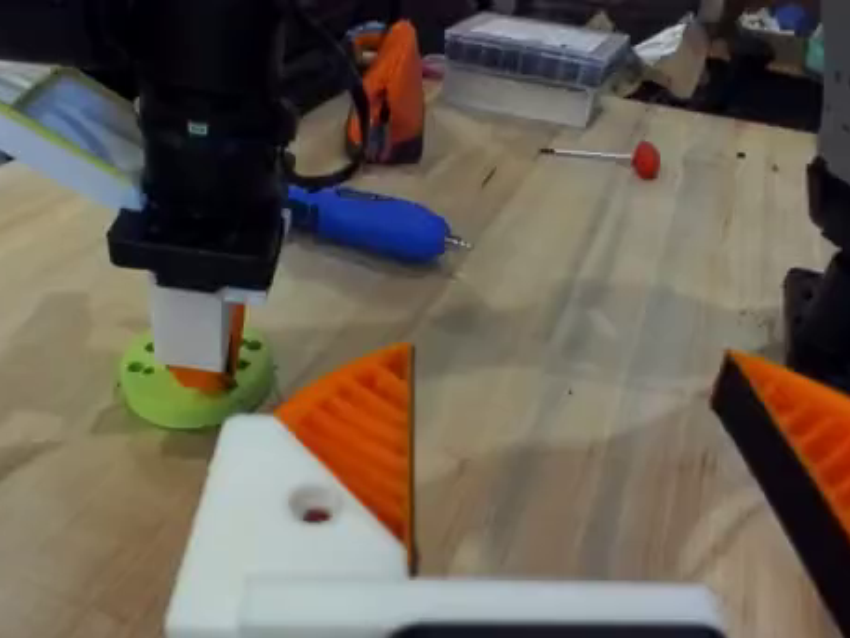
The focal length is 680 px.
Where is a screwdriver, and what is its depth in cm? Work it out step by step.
Position in the image: (367, 222)
Opposite edges: (371, 251), (386, 195)
Span in pixels = √((386 − 371)² + (251 − 195)²) = 58 px
Physical span ≈ 4.5 cm
Distance from the camera = focal length × physical span / span in pixels = 680 × 4.5 / 58 = 52.8 cm
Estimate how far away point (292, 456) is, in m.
0.143
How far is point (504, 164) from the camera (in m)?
0.714
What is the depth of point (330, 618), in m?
0.106
